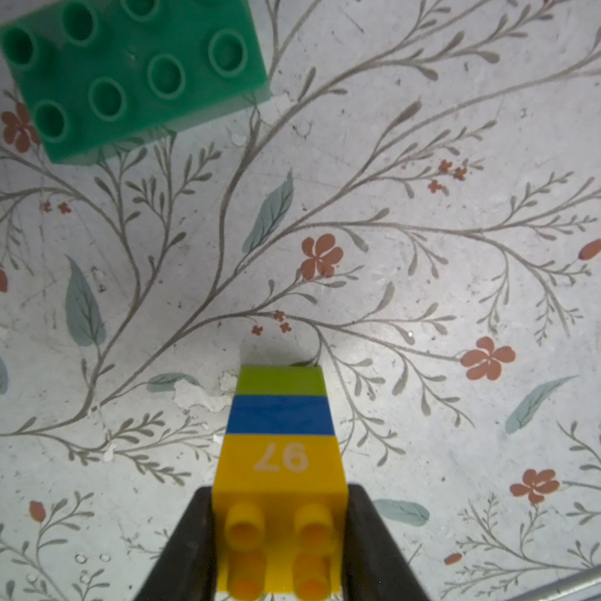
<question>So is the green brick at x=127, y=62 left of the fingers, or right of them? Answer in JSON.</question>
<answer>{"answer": "left"}</answer>
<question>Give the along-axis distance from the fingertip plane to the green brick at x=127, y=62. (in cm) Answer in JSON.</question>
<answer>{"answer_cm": 3.7}</answer>
